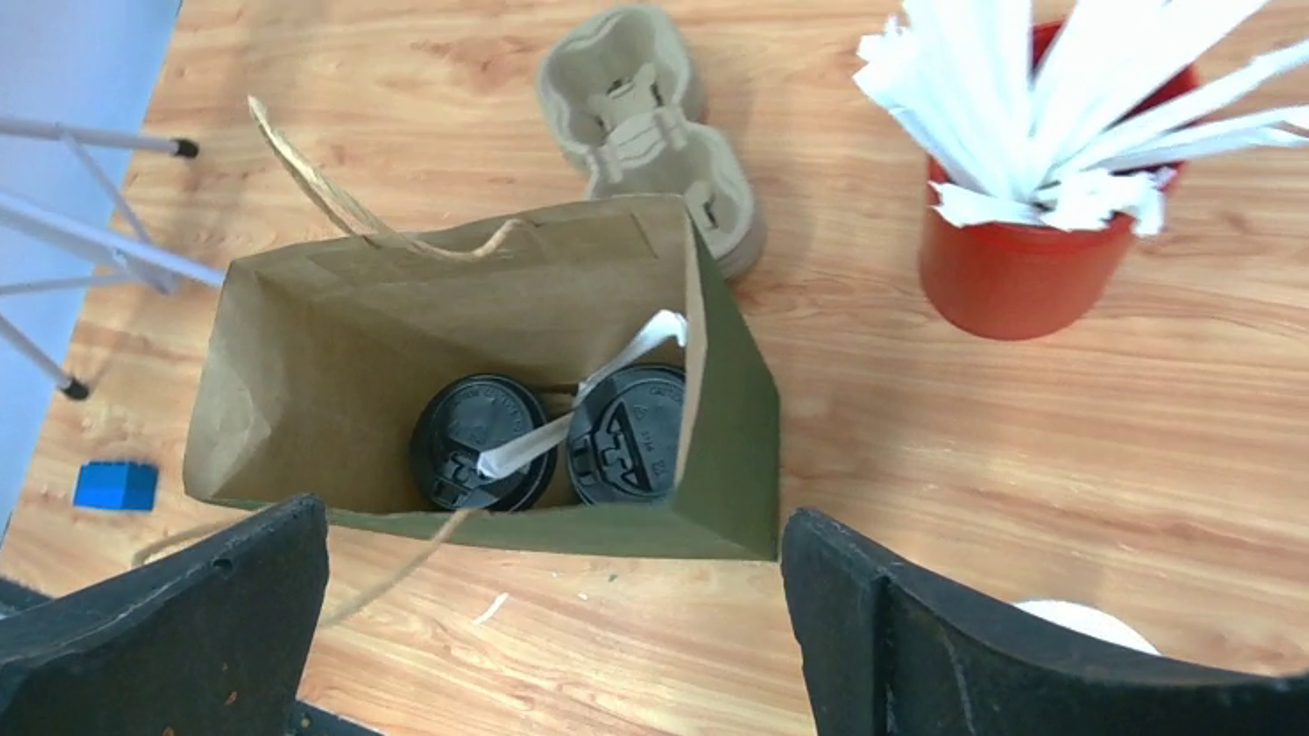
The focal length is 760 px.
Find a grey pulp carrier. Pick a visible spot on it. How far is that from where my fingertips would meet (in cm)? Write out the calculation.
Where the fingertips would meet: pixel (553, 512), depth ~ 14.9 cm
Grey pulp carrier: pixel (644, 115), depth ~ 50.4 cm
Ahead = object depth - fingertip depth = 50.4 - 14.9 = 35.5 cm
Right of the fingertips ~ 4.7 cm
Down from the fingertips ~ -22.0 cm
Straight-line distance = sqrt(ahead**2 + right**2 + down**2) = sqrt(35.5**2 + 4.7**2 + (-22.0)**2) = 42.0 cm
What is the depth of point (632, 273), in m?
0.334
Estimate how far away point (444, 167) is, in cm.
65.1
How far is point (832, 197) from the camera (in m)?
0.522
